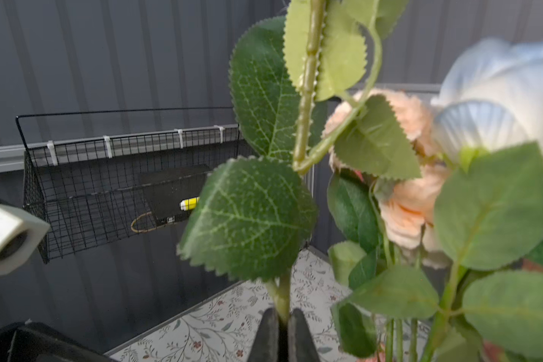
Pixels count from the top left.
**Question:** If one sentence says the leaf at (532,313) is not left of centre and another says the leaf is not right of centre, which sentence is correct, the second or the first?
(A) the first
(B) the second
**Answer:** A

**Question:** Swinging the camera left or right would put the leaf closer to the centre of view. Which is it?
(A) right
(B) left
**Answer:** A

